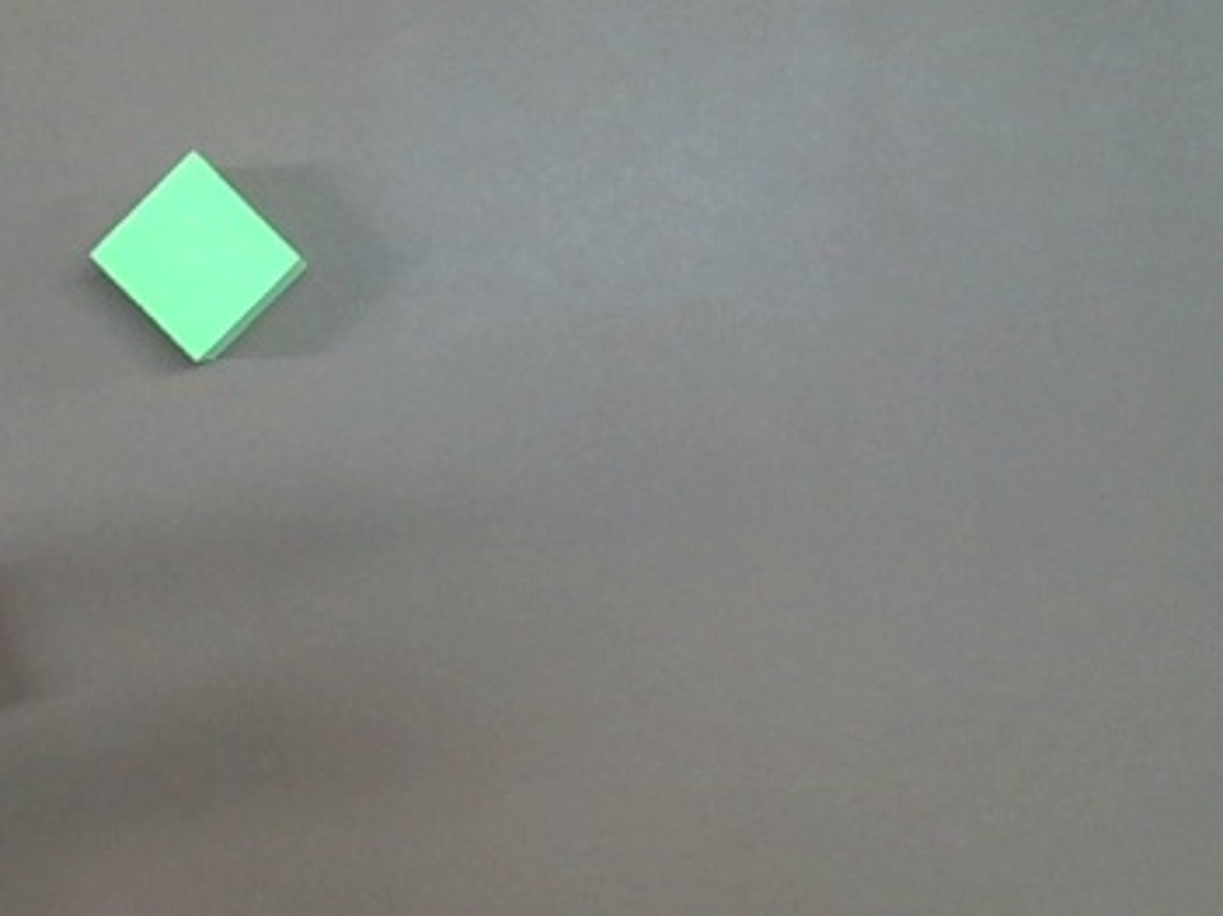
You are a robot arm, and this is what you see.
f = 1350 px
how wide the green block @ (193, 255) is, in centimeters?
Just about 6.4 cm.
